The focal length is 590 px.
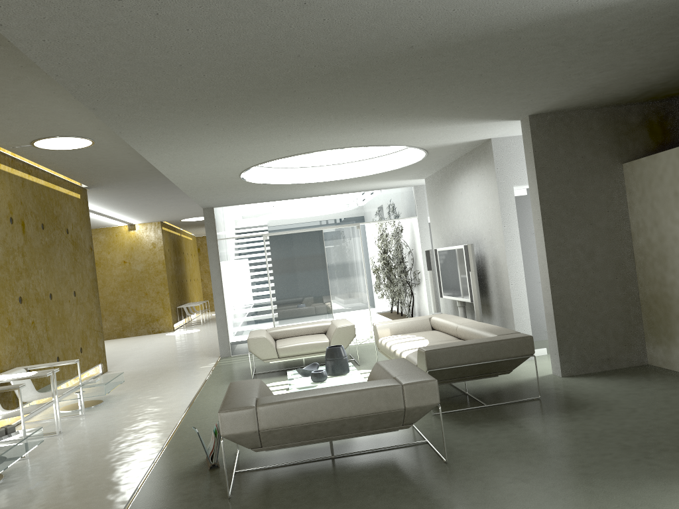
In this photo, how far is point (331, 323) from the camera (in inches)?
345

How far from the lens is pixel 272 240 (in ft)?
35.0

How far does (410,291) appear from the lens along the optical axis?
39.3ft

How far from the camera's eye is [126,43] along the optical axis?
3.06 meters

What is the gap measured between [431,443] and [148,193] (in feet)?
30.4

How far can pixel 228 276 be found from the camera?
34.8 feet

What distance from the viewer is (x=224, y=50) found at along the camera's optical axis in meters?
3.32

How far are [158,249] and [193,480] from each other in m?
14.0

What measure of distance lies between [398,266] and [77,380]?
6018 millimetres

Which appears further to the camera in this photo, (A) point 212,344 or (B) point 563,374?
(A) point 212,344

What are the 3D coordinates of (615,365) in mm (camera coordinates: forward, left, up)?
(6060, -2839, -1145)

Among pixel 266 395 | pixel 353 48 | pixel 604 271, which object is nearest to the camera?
pixel 353 48

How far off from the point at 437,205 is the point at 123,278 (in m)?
11.2

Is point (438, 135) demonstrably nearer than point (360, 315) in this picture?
Yes

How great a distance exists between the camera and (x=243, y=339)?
10601mm

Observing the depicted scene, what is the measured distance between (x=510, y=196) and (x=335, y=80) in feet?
12.0

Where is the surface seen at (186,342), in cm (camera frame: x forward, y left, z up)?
(1391, 362, -208)

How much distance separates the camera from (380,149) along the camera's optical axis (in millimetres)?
8417

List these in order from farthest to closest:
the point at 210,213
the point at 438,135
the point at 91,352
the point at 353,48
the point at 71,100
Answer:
the point at 210,213 > the point at 91,352 > the point at 438,135 > the point at 71,100 > the point at 353,48

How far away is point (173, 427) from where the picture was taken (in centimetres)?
589

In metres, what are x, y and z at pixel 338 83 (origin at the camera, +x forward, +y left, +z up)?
(4.17, 0.01, 1.22)

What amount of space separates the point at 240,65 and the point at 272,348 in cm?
498

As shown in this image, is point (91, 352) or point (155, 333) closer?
point (91, 352)
